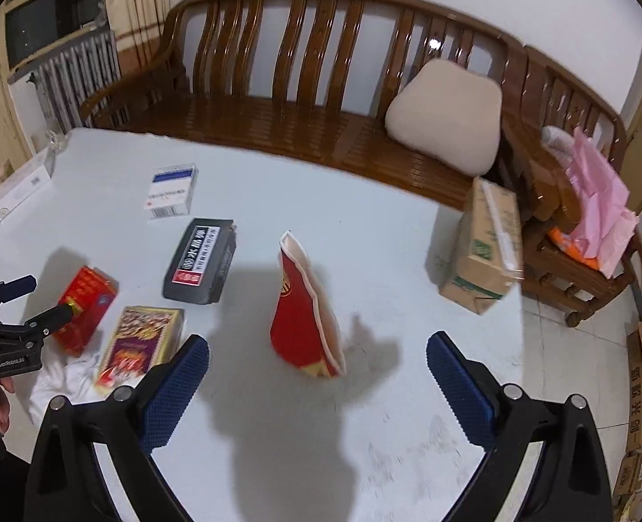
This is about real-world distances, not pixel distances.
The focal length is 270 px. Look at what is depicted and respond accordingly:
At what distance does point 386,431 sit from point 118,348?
22.8 cm

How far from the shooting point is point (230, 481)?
5.82 inches

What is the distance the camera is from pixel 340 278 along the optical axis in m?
0.267

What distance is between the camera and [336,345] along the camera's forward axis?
0.146 meters

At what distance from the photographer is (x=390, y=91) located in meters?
0.913

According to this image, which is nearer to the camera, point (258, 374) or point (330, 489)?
point (330, 489)

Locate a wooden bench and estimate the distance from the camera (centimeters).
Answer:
(276,65), 96.9 centimeters

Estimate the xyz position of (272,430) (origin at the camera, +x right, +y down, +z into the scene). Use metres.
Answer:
(-0.037, 0.130, 0.178)

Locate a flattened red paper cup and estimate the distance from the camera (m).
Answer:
(307, 313), 0.170 m

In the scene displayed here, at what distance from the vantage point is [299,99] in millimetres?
1014

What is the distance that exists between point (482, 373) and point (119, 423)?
109 millimetres

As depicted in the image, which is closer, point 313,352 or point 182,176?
point 313,352

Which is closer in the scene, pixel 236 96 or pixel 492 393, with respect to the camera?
pixel 492 393

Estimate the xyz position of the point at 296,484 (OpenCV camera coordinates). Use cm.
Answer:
(-1.8, 16.7, 15.3)

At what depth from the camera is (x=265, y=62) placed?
39.71 inches

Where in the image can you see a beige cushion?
(446, 118)

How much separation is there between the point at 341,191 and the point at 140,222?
265 millimetres

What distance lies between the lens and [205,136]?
2.726 feet

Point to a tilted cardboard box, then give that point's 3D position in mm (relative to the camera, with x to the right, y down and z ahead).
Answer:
[484, 251], at (138, -8, 201)

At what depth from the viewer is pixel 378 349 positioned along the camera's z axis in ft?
0.741

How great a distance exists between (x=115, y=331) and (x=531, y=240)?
2.993 ft
